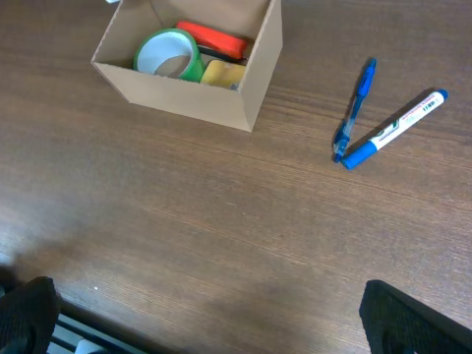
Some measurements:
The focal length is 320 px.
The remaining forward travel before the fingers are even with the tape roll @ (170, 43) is 16.1 inches.
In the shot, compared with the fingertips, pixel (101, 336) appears lower.
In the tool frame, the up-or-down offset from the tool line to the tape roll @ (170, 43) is 2.2 inches up.
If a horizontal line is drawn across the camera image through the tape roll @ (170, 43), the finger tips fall below it.
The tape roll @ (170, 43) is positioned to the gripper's left.
